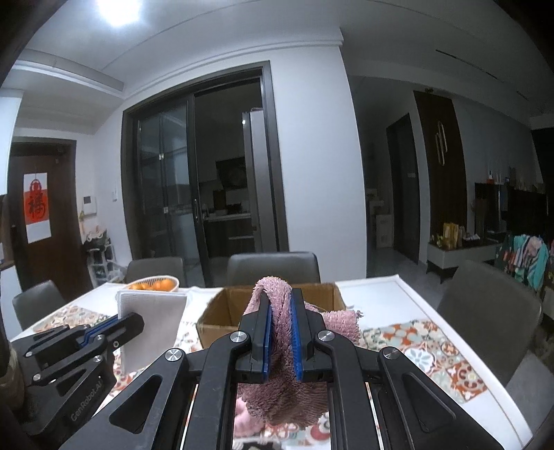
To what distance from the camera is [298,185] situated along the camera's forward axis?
1.471 meters

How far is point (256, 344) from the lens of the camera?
0.264 feet

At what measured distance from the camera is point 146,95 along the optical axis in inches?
55.33

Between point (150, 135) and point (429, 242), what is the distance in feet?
10.662

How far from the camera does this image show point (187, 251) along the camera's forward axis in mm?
1809

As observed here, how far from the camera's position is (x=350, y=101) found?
4.256ft

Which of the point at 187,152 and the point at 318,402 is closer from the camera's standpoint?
the point at 318,402

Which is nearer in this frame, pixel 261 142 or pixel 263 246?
pixel 261 142

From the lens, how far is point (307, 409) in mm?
95

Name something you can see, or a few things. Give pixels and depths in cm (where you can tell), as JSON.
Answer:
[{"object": "pink towel", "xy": [274, 287], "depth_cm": 11.8}, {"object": "flat white square", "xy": [152, 329]}]

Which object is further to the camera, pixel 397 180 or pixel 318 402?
pixel 397 180

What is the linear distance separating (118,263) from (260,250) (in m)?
1.561

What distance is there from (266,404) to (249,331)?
47 millimetres

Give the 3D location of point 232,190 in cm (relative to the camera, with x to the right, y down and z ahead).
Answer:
(-88.4, -90.1, 386.5)

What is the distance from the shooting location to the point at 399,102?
2235 mm

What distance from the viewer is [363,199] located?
56.73 inches

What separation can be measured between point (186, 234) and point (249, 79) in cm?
147.7

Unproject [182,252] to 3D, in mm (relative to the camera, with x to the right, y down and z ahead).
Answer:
(-898, 130, 1816)
